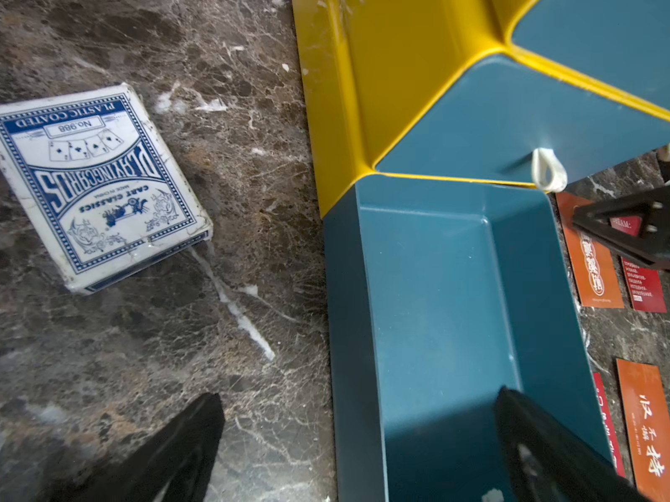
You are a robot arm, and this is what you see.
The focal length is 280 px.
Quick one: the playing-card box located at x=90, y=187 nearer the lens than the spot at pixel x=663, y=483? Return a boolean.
True
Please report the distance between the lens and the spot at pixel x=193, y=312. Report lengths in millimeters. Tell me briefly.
The depth of the spot at pixel x=193, y=312 is 169 mm.
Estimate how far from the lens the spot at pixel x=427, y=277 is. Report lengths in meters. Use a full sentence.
The range from the camera to the spot at pixel x=427, y=277 is 0.225 m.
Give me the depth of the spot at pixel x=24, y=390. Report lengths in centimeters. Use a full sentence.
From the viewpoint of this photo, the spot at pixel x=24, y=390 is 13.8 cm away.
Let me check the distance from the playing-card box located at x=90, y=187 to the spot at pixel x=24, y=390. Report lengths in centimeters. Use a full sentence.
The playing-card box located at x=90, y=187 and the spot at pixel x=24, y=390 sit about 9.1 cm from each other.
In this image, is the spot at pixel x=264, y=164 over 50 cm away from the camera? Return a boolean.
False
